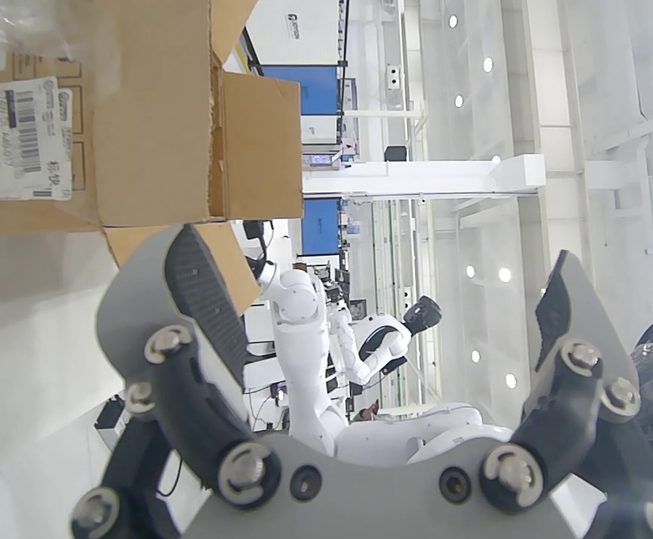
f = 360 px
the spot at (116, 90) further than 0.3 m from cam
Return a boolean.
false

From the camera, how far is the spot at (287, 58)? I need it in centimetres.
around 371.7 cm

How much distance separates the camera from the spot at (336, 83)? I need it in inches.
around 160.7 in

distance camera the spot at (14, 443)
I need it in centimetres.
around 39.2 cm

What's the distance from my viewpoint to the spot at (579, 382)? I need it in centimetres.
around 7.1 cm

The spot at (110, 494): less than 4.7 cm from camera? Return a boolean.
false

